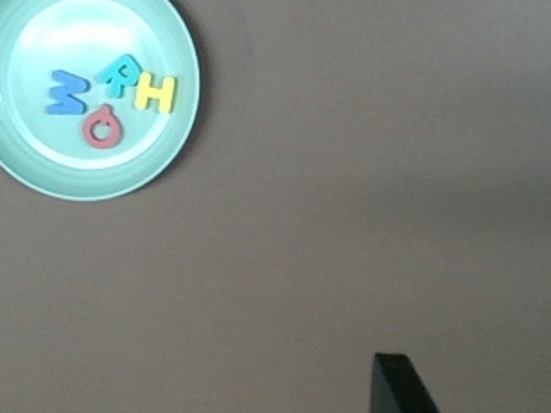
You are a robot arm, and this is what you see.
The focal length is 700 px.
the mint green plate at 36,144 depth	58.7 centimeters
the point at 277,148 depth from viewpoint	59.3 centimeters
the point at 43,376 depth value	64.7 centimeters
measured distance the point at 370,313 to the mint green plate at 36,144	32.5 centimeters
the point at 22,15 distance from viewpoint	55.8 centimeters
distance the point at 43,376 to the point at 223,24	36.1 centimeters
the point at 370,313 camera depth	62.9 centimeters
